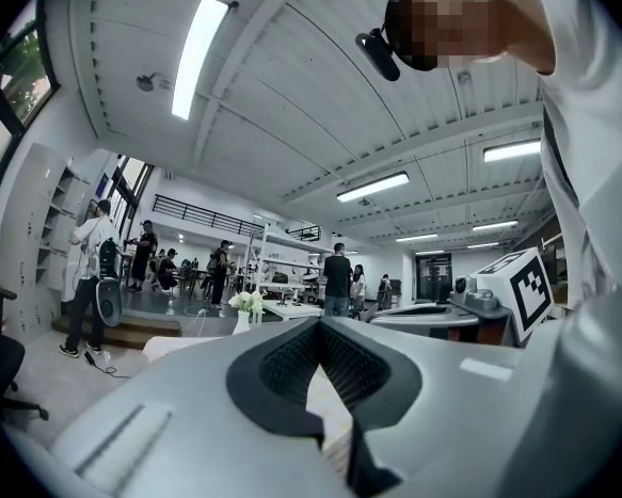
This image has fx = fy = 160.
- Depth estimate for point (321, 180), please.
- approximately 268.3 centimetres
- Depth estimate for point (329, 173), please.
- approximately 255.3 centimetres
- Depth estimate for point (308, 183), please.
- approximately 292.9 centimetres
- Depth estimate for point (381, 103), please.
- approximately 122.4 centimetres
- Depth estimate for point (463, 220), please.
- approximately 341.8 centimetres
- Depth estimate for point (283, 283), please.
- approximately 309.8 centimetres
